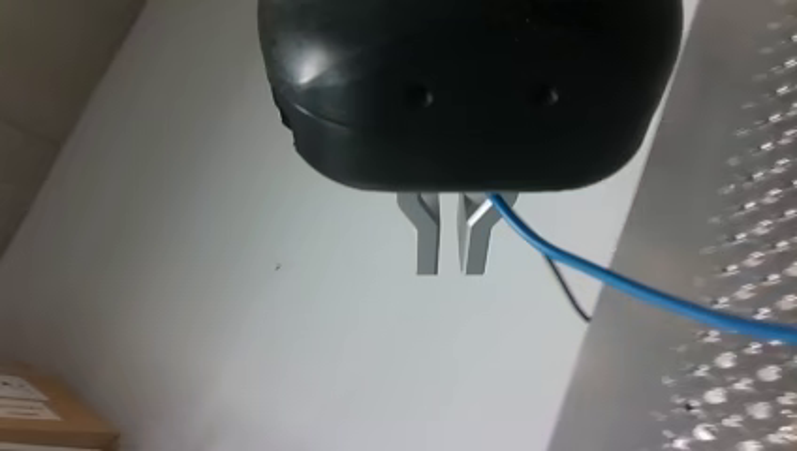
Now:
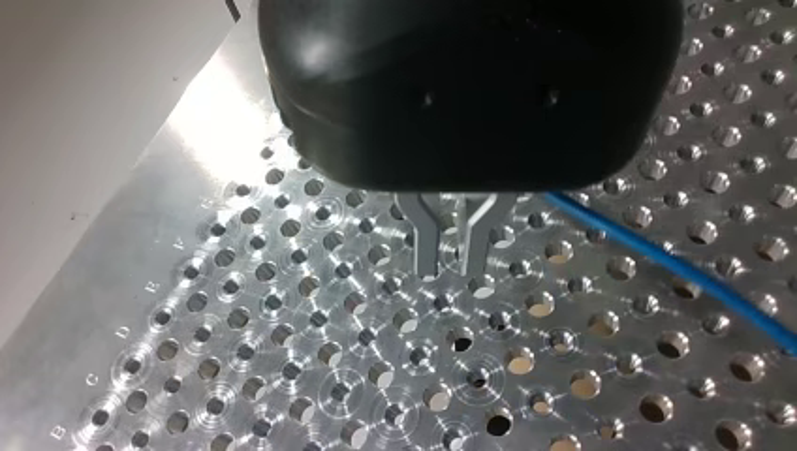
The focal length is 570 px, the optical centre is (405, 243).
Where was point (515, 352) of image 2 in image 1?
out of view
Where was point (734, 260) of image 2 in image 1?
out of view
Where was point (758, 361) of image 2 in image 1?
out of view
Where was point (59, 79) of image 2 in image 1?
[241, 132]
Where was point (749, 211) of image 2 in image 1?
out of view
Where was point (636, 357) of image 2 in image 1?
out of view
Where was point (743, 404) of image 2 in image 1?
out of view
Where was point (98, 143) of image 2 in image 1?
[288, 195]
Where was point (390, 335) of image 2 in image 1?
out of view
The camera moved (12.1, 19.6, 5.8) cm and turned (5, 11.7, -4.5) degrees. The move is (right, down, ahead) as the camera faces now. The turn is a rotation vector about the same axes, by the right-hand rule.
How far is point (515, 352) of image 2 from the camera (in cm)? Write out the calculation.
Match in image 1: out of view, so can't triangulate
Depth ≈ 18.1 cm
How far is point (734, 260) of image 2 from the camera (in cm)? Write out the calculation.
Match in image 1: out of view, so can't triangulate
Depth ≈ 17.9 cm
